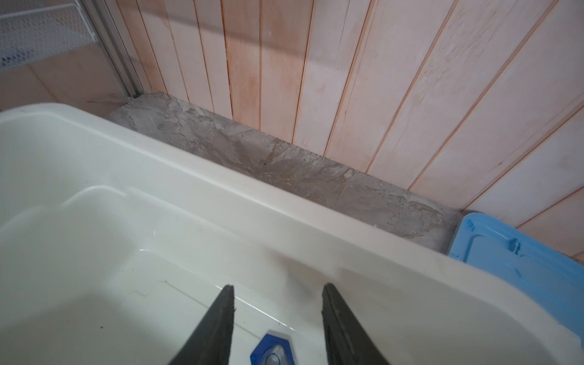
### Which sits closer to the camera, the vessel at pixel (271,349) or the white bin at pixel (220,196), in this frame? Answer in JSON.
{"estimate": "white bin"}

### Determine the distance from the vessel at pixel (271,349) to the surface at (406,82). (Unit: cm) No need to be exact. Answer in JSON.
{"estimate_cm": 32}

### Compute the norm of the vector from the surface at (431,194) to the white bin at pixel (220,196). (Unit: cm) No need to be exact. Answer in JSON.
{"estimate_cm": 34}

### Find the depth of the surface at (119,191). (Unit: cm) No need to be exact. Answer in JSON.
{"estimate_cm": 18}

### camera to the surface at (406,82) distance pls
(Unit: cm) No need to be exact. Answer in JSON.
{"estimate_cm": 25}

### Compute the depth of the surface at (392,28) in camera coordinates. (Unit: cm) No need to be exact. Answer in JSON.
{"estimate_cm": 23}

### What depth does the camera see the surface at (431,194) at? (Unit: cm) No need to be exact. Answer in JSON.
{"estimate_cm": 32}

